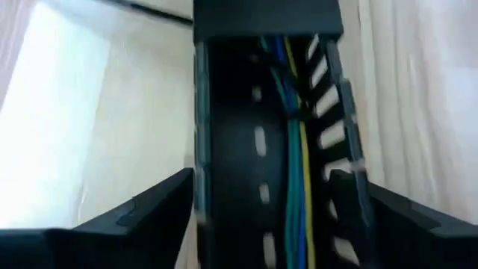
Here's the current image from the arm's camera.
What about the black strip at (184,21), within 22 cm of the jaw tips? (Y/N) Y
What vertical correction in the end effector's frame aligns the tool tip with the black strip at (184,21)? 7.1 cm up
